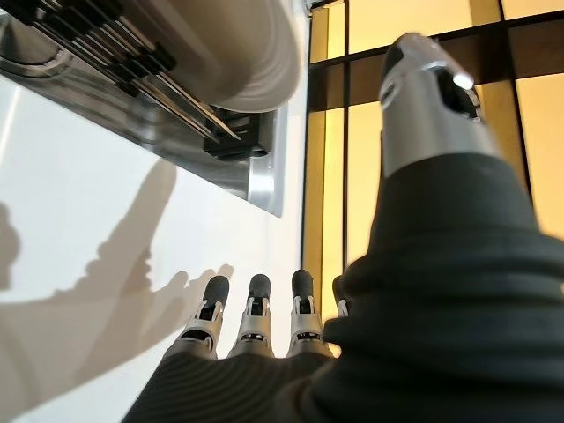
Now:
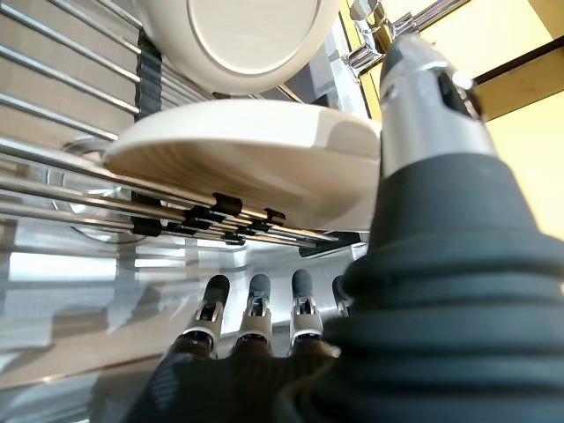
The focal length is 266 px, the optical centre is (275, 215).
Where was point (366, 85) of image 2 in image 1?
[317, 19]
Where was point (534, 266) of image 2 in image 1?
on the gripper
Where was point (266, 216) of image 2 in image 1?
[154, 48]
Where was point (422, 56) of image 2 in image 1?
on the gripper
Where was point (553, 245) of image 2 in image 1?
on the gripper
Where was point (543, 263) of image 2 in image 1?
on the gripper
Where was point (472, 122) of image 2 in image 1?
on the gripper
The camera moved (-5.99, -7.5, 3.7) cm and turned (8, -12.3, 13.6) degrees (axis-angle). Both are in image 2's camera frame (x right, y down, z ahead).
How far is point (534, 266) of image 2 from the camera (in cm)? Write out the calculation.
Same point in image 1: it moves with the camera, so can't triangulate
Depth by eye ≈ 4.1 cm
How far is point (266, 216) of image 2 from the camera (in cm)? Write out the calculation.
Same point in image 1: (154, 48)
Lens distortion: small
With the camera's turn undone = (154, 48) rotated by (-8, 12.3, -13.6) degrees = (196, 128)
Shift in y = 128 − 216 = -88 px
Pixels from centre = 128 − 215 = -87 px
Depth = (focal length × move down − pixels from centre × move ahead) ÷ shift = (266 × (-7.5) − (-87) × 3.7) ÷ (-88) = (-1995 − (-321.9)) ÷ (-88) = -1673.1 ÷ (-88) = 19.0 cm
